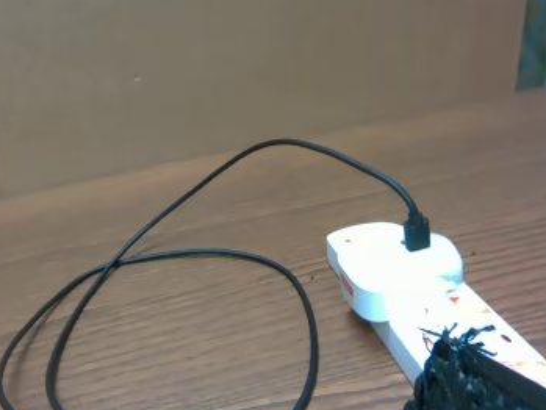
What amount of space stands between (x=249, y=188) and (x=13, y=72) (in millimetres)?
299

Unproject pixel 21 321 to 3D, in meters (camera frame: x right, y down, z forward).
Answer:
(-0.201, 0.095, 0.384)

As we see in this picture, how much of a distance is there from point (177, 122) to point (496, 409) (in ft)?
1.838

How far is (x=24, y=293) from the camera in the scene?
416 millimetres

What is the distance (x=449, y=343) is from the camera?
0.098 metres

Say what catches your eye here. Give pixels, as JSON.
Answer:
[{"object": "strip", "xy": [487, 338]}]

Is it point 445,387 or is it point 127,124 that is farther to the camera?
point 127,124

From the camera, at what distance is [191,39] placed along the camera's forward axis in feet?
1.861

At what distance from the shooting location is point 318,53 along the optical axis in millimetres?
613

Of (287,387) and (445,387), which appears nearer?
(445,387)

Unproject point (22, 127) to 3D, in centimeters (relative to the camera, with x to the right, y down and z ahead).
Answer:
(-29.7, -9.2, 56.0)

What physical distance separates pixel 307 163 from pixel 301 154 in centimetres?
2.6

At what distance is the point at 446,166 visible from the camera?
0.543 m

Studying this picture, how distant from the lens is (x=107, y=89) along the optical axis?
1.859 ft

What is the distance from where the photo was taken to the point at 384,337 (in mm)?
340

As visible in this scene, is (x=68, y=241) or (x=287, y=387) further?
(x=68, y=241)

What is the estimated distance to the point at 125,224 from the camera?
1.647ft

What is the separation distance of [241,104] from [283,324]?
0.329m
